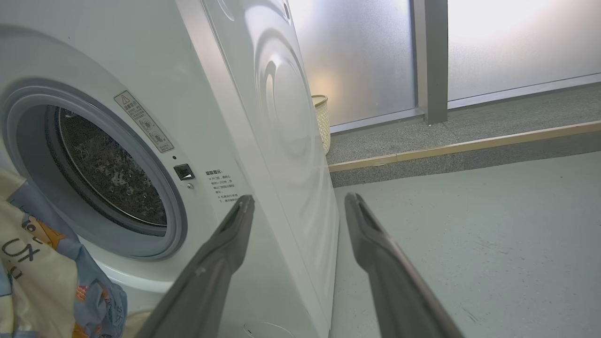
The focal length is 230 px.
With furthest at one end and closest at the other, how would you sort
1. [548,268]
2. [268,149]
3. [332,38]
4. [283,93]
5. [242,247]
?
[332,38]
[548,268]
[283,93]
[268,149]
[242,247]

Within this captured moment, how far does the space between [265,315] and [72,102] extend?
445mm

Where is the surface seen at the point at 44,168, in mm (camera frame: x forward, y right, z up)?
(408, -468, -5)

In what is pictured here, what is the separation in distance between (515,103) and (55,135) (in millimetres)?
1566

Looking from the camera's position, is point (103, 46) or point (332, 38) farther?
point (332, 38)

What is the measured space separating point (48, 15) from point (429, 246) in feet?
2.820

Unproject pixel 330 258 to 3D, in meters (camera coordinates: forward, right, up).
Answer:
(0.613, 0.085, -0.244)

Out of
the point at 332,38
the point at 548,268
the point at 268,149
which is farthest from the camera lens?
the point at 332,38

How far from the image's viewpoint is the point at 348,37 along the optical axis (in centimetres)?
108.4

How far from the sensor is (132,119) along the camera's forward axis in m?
0.283

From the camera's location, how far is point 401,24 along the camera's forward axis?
102.6cm

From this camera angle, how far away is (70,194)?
17.64 inches

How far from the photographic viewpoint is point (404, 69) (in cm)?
111.8

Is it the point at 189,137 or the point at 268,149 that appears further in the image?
the point at 268,149

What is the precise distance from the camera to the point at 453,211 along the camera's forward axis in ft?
2.449

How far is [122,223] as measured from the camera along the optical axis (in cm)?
49.8

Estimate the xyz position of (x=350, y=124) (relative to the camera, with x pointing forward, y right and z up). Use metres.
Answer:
(1.248, 0.284, 0.226)

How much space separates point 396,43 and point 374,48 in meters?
0.098

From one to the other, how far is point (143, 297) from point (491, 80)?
151.0 centimetres

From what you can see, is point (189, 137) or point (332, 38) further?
point (332, 38)

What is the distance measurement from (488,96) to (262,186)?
4.076ft

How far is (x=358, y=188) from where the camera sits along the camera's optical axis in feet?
3.274

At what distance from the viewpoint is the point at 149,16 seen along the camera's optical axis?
0.201 m
